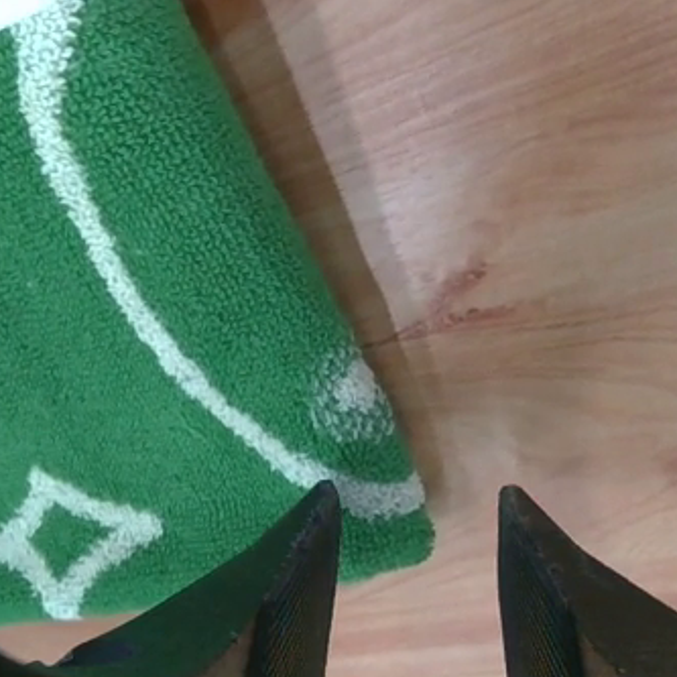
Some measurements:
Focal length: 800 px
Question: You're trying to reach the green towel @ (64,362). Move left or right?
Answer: Left

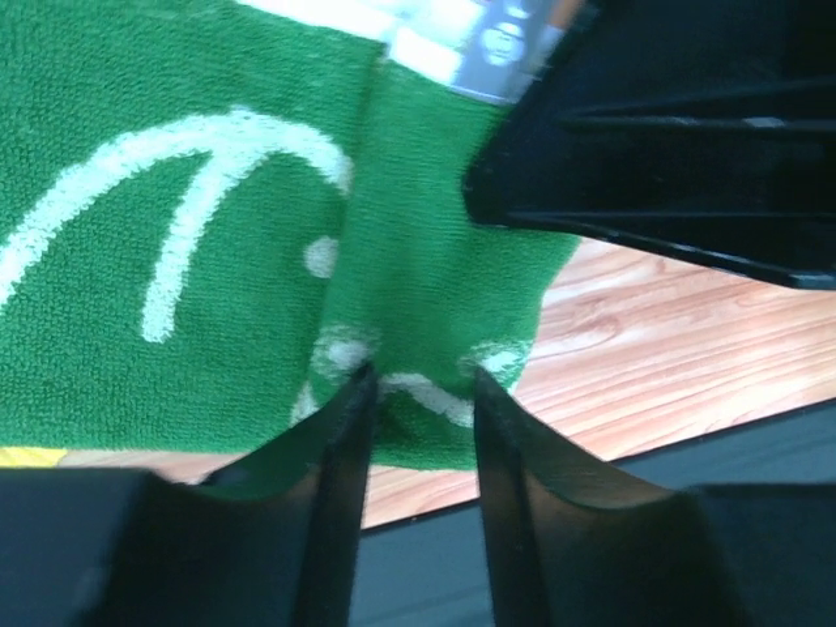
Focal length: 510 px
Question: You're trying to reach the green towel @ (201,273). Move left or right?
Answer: Left

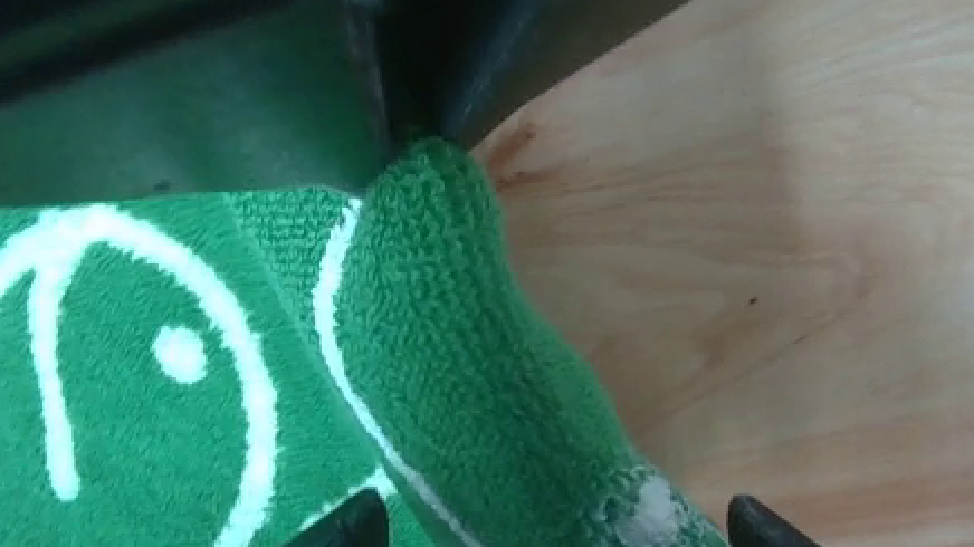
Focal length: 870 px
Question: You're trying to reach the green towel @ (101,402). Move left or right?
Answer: Left

